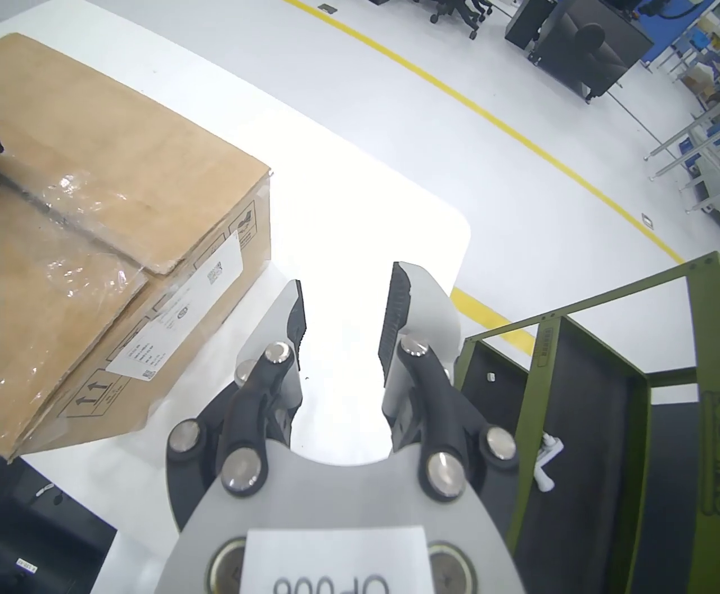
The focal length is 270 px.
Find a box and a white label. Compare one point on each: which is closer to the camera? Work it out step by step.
Box: at (136, 221), depth ≈ 17.8 cm
White label: at (153, 345), depth ≈ 20.2 cm
Depths: 17.8 < 20.2
Closer: box
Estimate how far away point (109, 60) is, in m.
0.429
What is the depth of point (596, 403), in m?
0.631
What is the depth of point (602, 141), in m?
2.207
